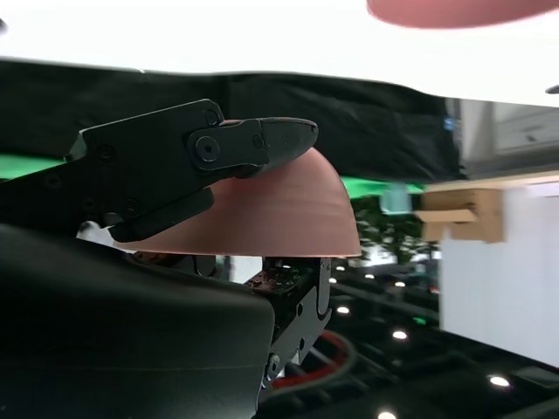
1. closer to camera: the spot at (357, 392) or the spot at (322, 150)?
spot at (322, 150)
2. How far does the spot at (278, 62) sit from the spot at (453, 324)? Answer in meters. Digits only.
2.39
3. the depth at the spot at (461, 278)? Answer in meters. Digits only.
2.21
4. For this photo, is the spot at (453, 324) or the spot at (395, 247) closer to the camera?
spot at (453, 324)
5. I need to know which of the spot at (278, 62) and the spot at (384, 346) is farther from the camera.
spot at (384, 346)
